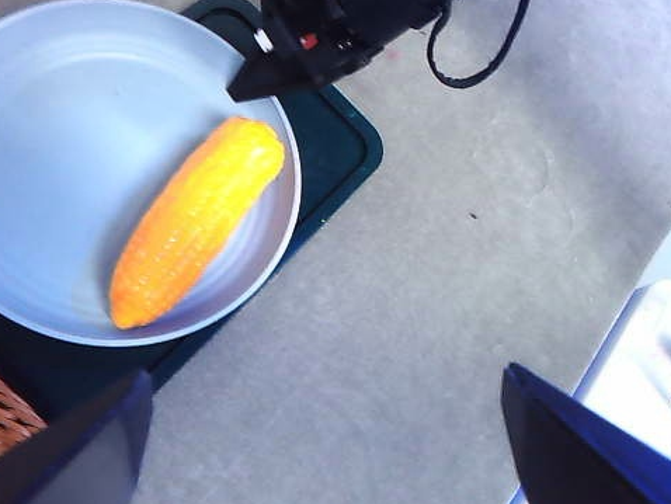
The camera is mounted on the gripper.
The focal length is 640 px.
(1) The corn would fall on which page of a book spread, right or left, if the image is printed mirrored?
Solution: Right.
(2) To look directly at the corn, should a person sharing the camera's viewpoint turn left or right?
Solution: Left.
